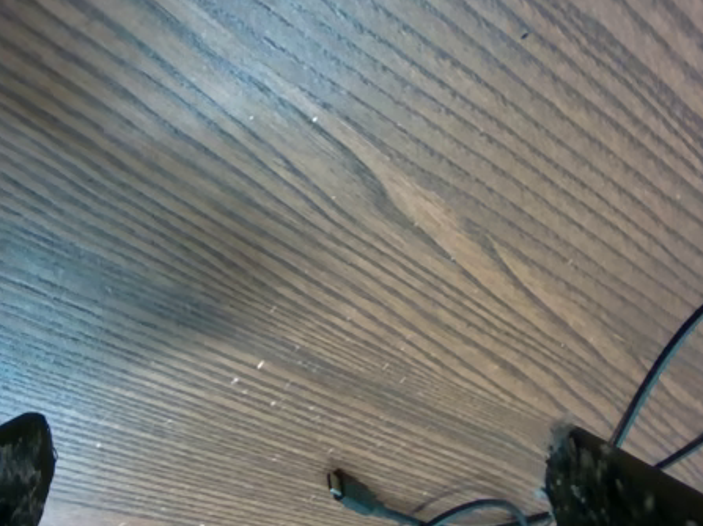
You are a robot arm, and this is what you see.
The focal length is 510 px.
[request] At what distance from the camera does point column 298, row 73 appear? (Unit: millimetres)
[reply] 146 millimetres
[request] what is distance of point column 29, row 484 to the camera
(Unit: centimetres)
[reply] 8.2 centimetres
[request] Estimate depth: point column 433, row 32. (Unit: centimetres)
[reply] 15.8 centimetres
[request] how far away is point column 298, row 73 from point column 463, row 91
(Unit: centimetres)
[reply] 5.8 centimetres
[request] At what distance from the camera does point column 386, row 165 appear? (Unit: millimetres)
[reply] 170 millimetres
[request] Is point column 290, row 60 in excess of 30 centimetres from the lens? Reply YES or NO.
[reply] NO
